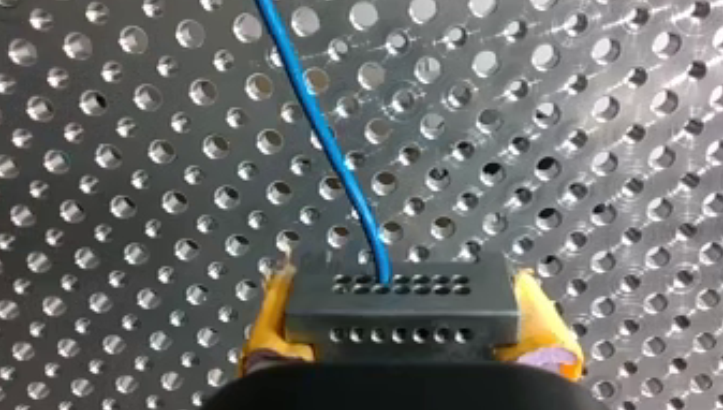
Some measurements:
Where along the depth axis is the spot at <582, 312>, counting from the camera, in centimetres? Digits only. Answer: 25.5
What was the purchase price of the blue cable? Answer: The price of the blue cable cannot be determined from the photo.
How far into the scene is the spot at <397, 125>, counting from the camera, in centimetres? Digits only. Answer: 23.2
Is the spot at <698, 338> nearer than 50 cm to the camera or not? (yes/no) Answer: yes
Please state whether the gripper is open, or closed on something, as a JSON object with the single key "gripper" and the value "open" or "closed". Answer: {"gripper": "closed"}
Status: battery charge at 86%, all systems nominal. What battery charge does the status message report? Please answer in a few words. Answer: 86% battery charge
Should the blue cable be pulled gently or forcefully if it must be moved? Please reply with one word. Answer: Gently
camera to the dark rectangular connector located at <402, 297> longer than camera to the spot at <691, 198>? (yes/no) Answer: no
